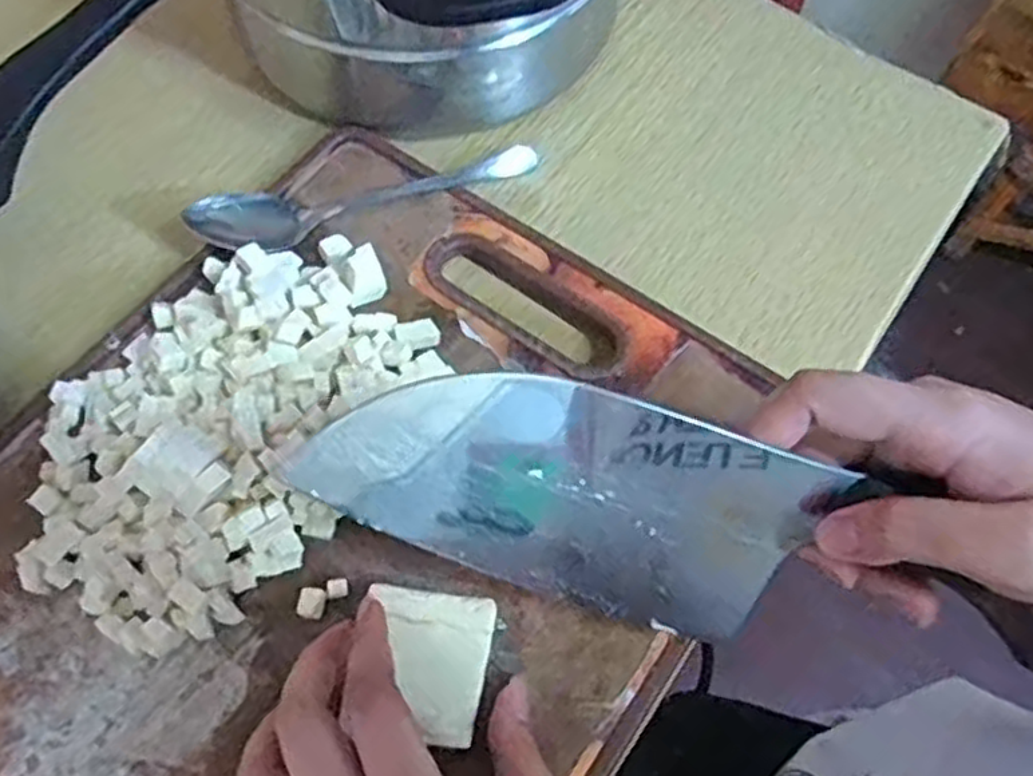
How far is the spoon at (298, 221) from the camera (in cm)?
44.8
